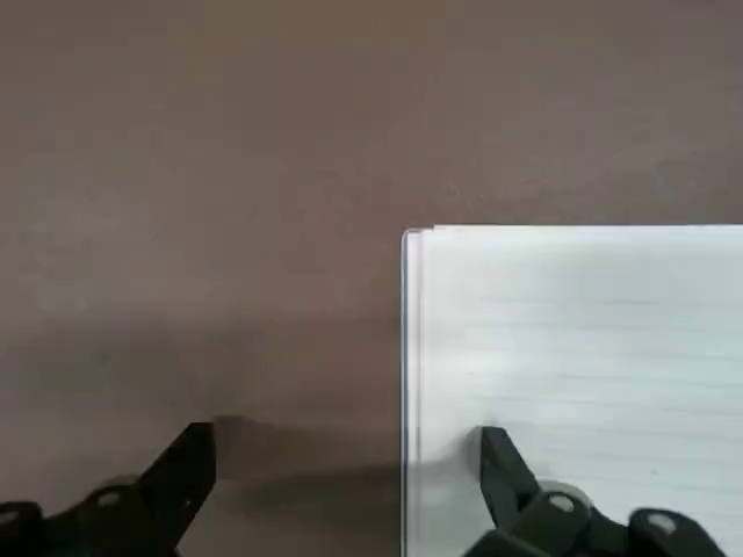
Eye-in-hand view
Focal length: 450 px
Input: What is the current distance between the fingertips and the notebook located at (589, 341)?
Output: Around 8.5 cm.
